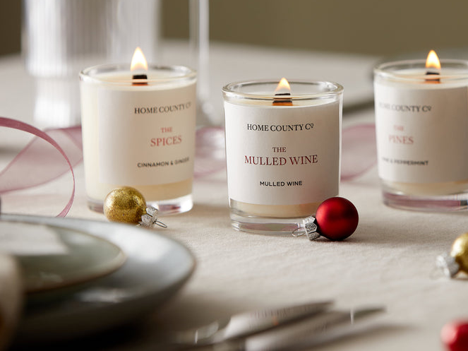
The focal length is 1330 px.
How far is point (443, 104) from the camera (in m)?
0.604
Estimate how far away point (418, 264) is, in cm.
53.0
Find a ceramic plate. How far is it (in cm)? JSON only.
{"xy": [68, 263], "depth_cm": 46.2}
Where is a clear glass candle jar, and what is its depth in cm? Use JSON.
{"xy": [280, 152], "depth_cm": 56.8}
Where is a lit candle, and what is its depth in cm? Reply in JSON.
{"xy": [139, 131], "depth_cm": 60.2}
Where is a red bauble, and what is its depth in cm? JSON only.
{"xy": [337, 218], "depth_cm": 55.5}
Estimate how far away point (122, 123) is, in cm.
60.2
